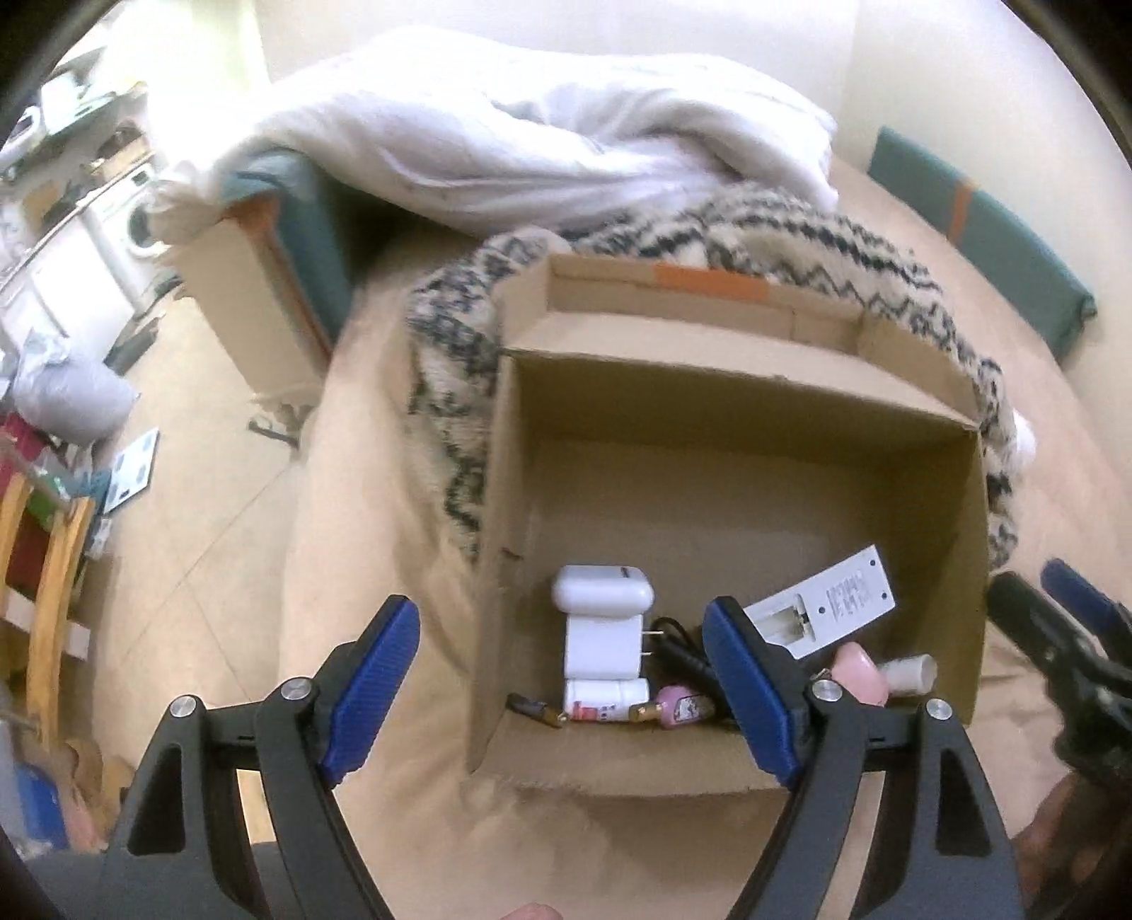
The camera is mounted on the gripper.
Input: how wide would u say the white charger plug located at (602, 637) is
Options: 0.04 metres | 0.03 metres
Output: 0.04 metres
Input: camera to the white charger plug located at (602, 637) distance pls
Options: 0.23 metres | 0.35 metres | 0.54 metres
Output: 0.23 metres
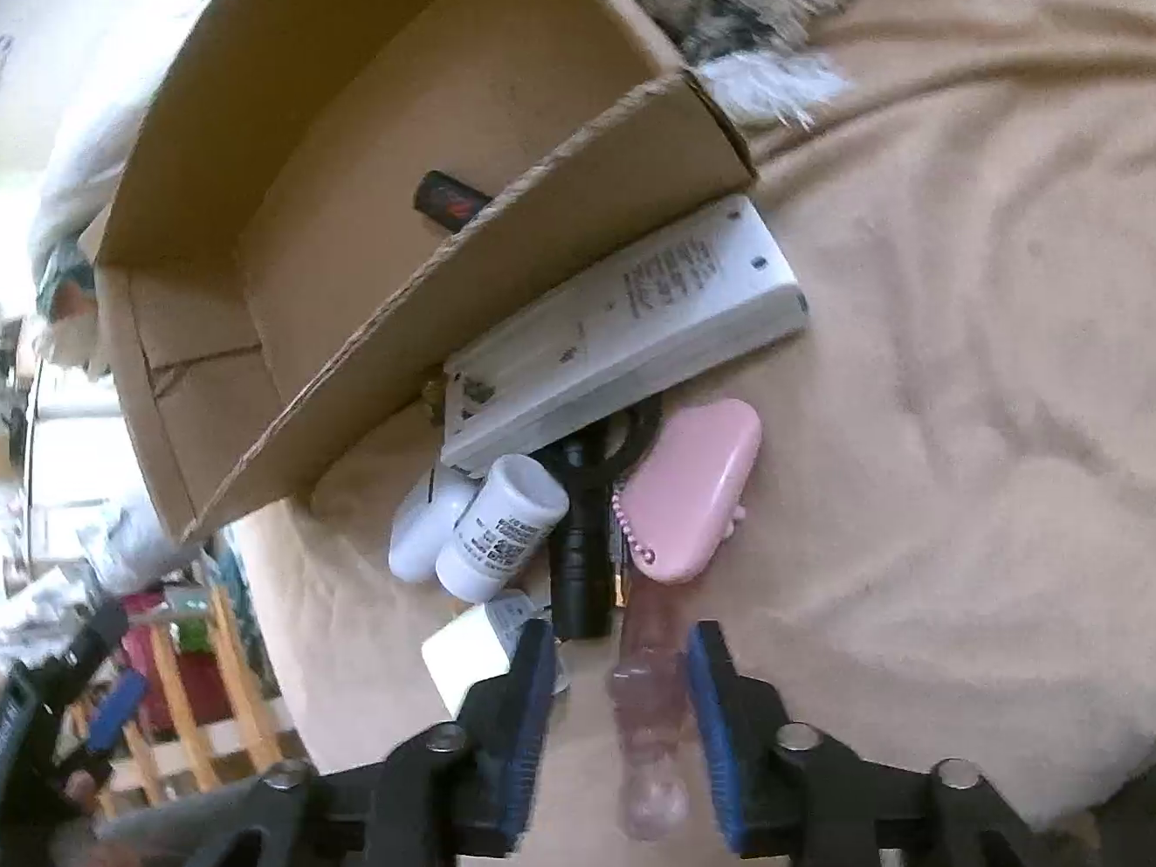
Input: camera to the white remote located at (628, 332) distance pls
Options: 0.03 metres | 0.14 metres | 0.07 metres
Output: 0.14 metres
